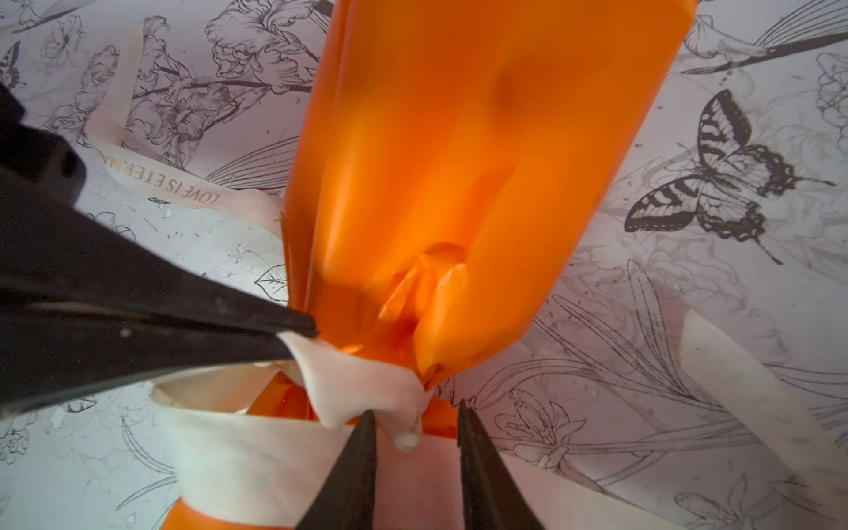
1. After applying np.flipud to the image, which would appear higher, the orange paper-wrapped bouquet located at (459, 160) or the cream fabric ribbon located at (362, 390)?
A: the orange paper-wrapped bouquet
B: the cream fabric ribbon
B
2. If you slide a card upward over the picture from the bottom, which of the cream fabric ribbon located at (362, 390) or the orange paper-wrapped bouquet located at (459, 160) disappears later?
A: the orange paper-wrapped bouquet
B: the cream fabric ribbon
A
